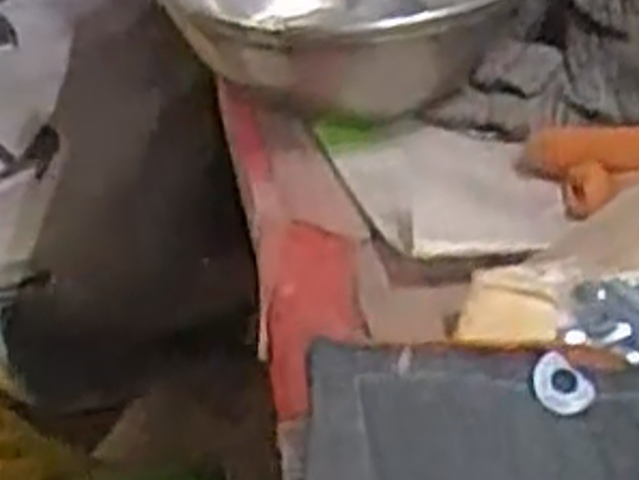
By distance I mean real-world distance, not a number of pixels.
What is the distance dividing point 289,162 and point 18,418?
0.508 metres

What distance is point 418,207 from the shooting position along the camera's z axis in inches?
19.57

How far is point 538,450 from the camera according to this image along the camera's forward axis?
38.9 cm

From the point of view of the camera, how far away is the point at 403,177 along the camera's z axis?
0.515 m

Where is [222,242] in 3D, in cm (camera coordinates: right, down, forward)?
(-7.0, 0.1, 96.7)

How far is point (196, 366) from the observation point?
3.288 feet

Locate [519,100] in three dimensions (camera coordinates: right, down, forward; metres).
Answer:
(0.081, -0.057, 0.544)

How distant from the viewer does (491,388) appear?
40.2cm

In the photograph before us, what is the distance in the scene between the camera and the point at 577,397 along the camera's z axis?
0.402m

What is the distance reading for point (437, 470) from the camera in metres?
0.378

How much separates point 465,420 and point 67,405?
2.168 feet

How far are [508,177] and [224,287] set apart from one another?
1.595ft

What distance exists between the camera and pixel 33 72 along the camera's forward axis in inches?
35.52

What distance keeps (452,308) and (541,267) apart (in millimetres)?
35

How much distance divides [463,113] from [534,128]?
30 mm

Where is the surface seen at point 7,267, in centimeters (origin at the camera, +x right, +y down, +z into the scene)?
(-22.8, 2.0, 98.4)

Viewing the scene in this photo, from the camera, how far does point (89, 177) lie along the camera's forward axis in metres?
0.942
